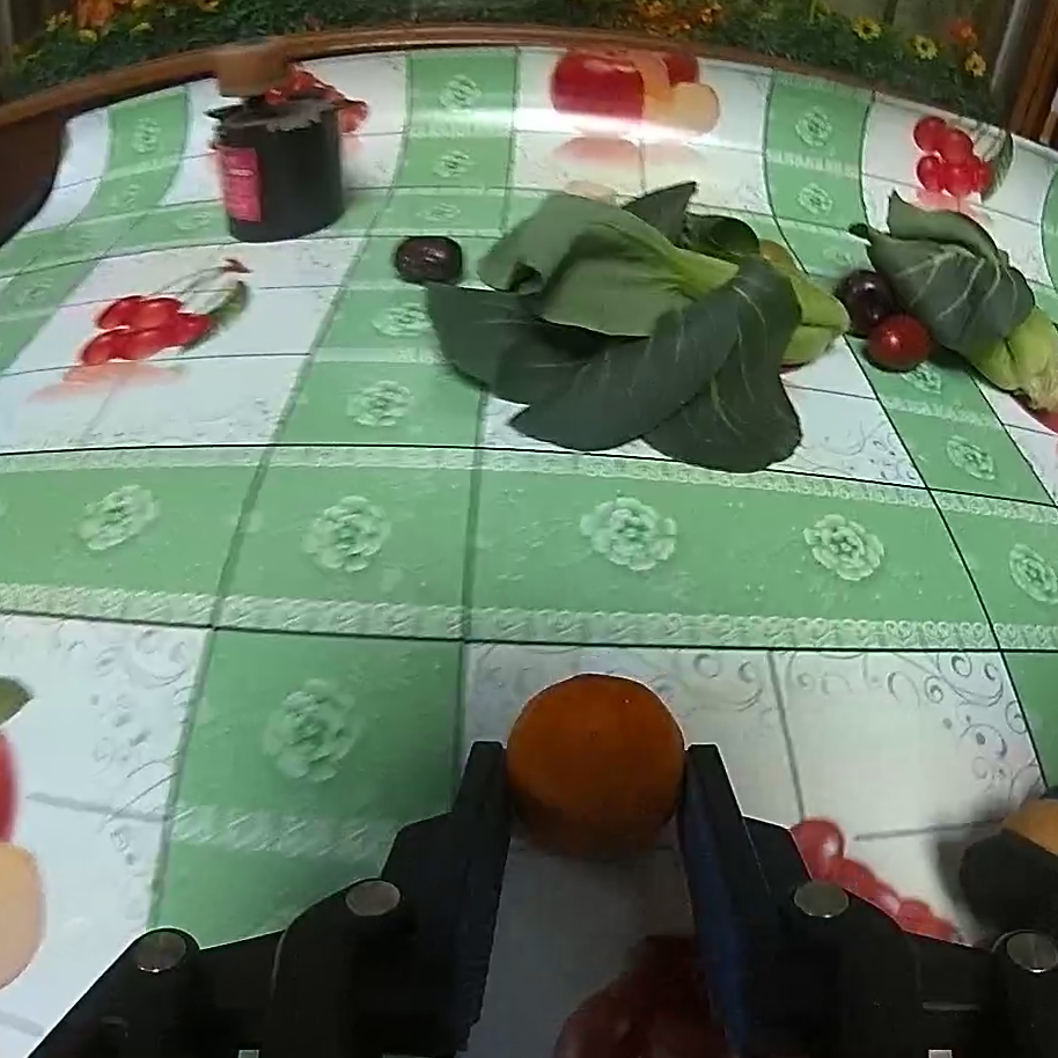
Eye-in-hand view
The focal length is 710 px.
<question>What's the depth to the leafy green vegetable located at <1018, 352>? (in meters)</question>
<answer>0.232 m</answer>
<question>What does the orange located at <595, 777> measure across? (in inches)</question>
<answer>1.1 in</answer>
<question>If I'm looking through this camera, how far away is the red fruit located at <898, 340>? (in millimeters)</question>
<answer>236 mm</answer>
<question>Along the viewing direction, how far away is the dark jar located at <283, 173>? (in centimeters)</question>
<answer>23.7 cm</answer>
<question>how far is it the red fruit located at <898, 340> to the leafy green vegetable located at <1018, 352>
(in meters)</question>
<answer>0.053 m</answer>
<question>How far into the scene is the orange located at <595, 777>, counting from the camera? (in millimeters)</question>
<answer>110 mm</answer>
